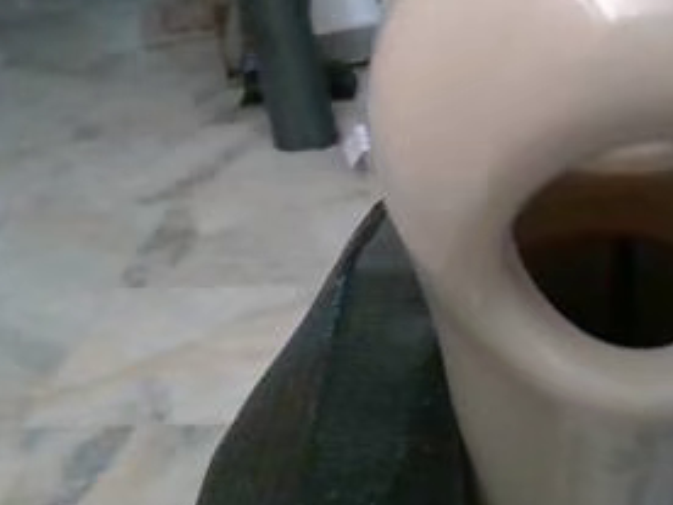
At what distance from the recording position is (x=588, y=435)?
58mm

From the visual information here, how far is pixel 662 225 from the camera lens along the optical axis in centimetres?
5.9

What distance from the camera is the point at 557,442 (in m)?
0.059

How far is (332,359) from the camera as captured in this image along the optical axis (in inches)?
2.78

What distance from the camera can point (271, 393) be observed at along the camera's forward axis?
73mm

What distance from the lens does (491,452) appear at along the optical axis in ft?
0.208
